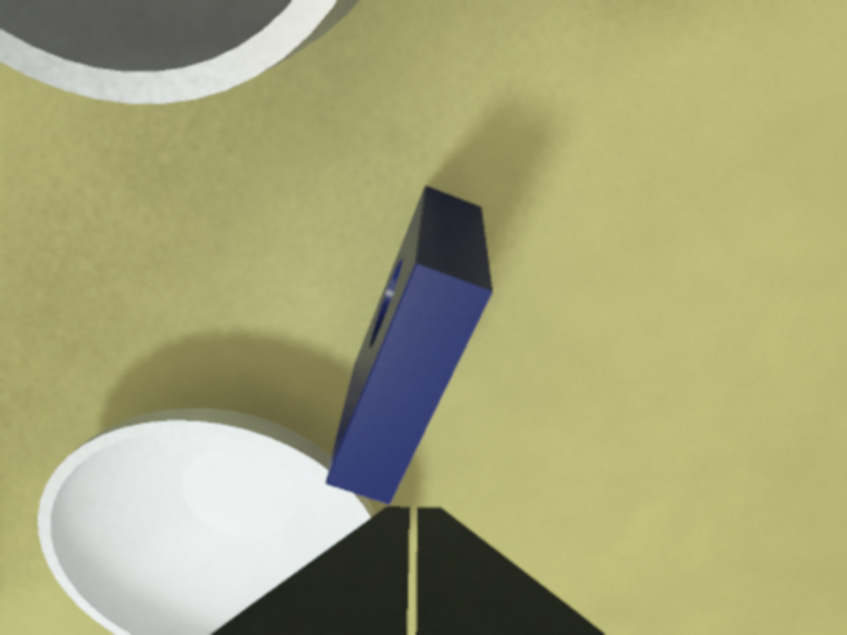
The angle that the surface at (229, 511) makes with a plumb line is 90°.
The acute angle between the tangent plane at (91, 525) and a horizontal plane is 49°.
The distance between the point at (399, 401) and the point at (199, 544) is 16.6 cm.
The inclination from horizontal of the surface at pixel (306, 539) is 28°.
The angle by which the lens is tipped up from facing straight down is 28°.
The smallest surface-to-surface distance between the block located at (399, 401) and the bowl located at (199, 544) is 1.8 cm.
